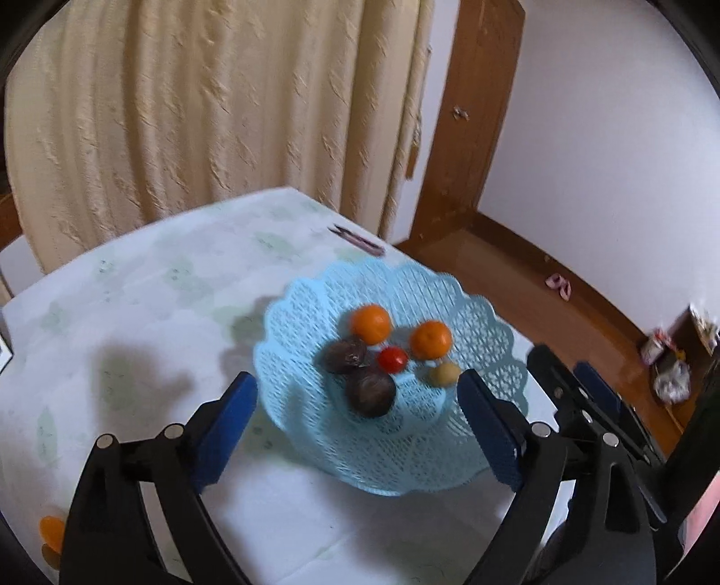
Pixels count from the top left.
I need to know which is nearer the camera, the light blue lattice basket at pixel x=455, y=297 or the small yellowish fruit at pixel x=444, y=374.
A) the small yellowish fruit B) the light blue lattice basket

A)

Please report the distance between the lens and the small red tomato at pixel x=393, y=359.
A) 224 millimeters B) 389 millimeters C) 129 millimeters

A)

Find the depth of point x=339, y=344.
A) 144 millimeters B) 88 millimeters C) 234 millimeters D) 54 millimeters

C)

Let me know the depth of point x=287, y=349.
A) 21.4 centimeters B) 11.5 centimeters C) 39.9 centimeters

A)

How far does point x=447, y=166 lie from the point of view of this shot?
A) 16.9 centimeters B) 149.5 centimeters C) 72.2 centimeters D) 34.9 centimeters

B)

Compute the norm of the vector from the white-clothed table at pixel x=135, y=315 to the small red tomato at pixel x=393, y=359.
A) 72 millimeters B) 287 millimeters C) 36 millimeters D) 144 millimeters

B)

